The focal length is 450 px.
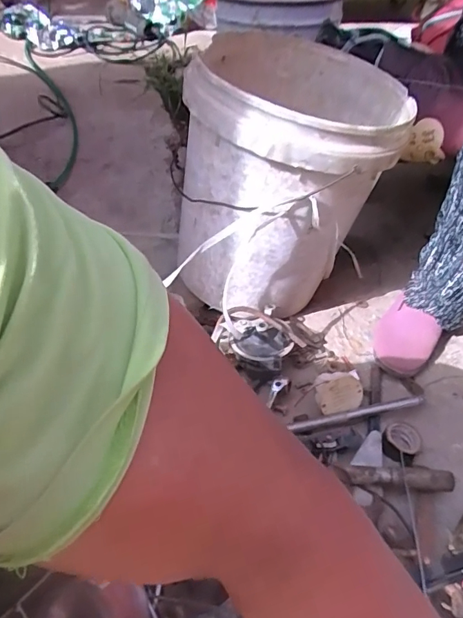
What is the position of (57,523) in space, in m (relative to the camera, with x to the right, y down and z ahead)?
(-0.051, 0.063, 0.133)

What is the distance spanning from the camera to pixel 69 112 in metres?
1.035

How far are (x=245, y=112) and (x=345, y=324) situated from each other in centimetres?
42.7

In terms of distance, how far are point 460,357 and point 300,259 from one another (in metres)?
0.335

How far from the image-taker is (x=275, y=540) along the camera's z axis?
179 mm

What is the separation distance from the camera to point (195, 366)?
0.600 feet

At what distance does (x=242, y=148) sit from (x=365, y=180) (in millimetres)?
178

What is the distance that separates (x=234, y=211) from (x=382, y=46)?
1.515ft

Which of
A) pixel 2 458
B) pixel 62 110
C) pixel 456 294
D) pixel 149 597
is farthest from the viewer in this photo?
pixel 62 110

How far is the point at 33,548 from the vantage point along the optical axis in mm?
134

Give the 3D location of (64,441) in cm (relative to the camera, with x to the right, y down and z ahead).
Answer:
(-4.9, 3.9, 13.3)

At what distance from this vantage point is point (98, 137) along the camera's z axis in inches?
39.49

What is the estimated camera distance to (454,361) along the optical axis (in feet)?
2.490

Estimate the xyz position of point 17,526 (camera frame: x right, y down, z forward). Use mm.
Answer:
(-62, 63, 131)

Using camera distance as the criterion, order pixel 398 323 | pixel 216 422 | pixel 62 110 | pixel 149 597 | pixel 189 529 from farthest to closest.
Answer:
pixel 62 110, pixel 398 323, pixel 149 597, pixel 216 422, pixel 189 529

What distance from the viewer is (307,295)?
793 millimetres

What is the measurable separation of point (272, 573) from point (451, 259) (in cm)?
61.6

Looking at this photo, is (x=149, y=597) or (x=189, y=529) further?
(x=149, y=597)

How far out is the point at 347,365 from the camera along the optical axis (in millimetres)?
743

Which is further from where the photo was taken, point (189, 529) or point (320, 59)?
point (320, 59)

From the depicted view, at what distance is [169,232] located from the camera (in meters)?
0.931
